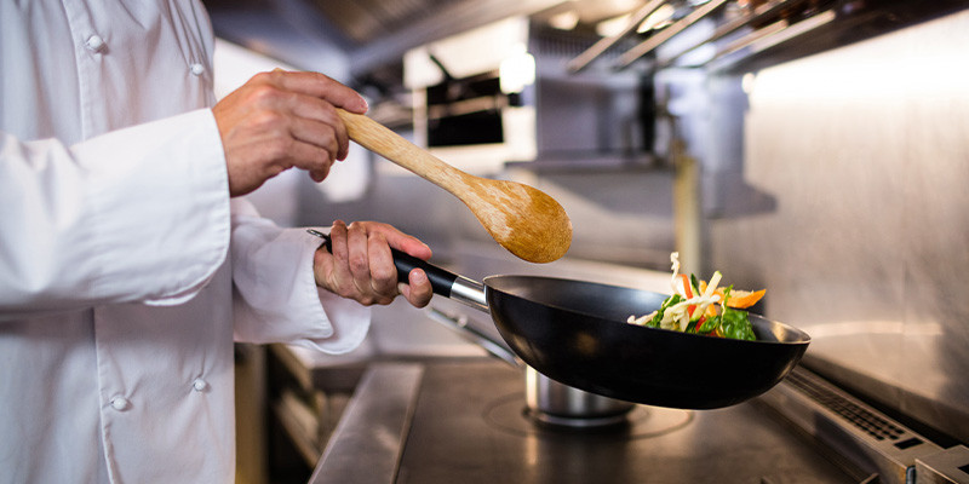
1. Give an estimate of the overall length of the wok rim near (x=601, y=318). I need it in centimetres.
26.7 centimetres
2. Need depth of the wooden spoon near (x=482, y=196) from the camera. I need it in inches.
27.5 inches
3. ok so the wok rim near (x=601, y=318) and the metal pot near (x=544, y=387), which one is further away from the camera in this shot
the metal pot
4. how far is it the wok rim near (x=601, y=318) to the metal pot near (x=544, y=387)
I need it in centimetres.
37.2 centimetres
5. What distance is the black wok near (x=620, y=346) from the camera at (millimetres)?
622 millimetres
